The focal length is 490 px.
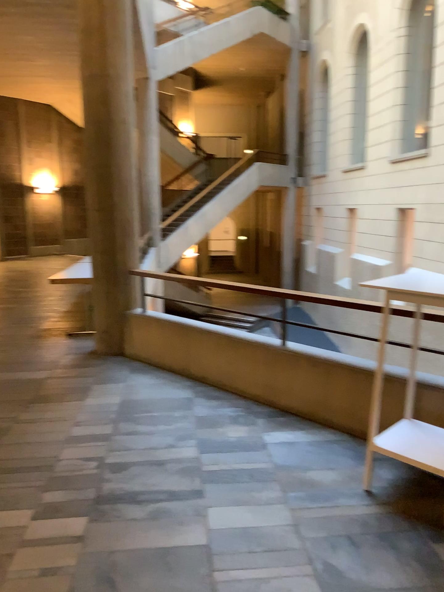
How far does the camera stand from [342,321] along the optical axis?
11.6 ft

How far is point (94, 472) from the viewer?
9.66ft

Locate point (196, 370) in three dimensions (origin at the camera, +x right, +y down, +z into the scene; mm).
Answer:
(-227, 668, 4435)

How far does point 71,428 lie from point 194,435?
0.89 metres

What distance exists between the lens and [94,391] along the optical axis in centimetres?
422

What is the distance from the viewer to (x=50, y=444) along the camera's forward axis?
3.29 m

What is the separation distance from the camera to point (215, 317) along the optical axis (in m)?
4.62

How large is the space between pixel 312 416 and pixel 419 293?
156cm

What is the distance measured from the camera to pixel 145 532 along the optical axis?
2.40m

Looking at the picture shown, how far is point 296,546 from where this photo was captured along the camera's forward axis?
7.60 ft

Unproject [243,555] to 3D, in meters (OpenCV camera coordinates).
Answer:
(0.10, 1.18, 2.25)

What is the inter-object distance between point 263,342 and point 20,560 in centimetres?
223

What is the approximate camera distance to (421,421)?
3073 mm

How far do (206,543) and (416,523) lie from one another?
106 centimetres

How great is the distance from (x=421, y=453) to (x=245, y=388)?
1.70 meters

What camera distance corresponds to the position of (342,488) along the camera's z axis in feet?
9.14

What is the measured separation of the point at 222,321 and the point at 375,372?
201 centimetres

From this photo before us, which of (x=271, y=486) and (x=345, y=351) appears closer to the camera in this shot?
(x=271, y=486)

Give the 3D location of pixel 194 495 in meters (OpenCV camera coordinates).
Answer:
(-0.15, 1.09, 2.70)
